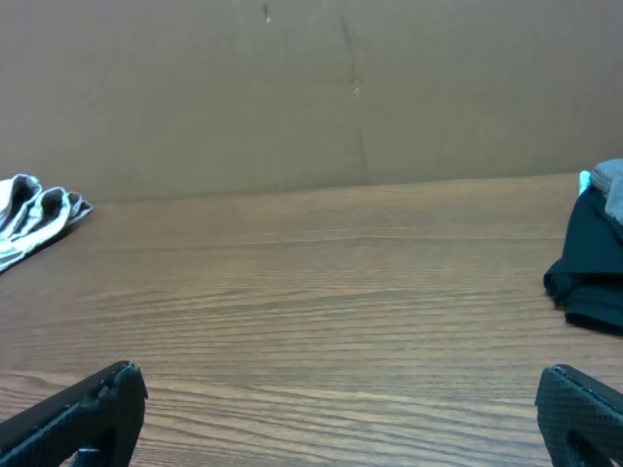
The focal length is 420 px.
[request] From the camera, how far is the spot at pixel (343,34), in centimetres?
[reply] It's about 54.6cm away.
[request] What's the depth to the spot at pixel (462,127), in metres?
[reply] It's 0.569m away.
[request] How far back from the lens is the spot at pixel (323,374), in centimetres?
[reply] About 32.6cm.
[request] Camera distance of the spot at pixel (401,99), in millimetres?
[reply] Maybe 570mm.
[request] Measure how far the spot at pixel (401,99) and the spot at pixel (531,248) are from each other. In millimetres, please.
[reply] They're about 273mm apart.
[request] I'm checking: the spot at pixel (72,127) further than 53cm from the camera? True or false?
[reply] True.
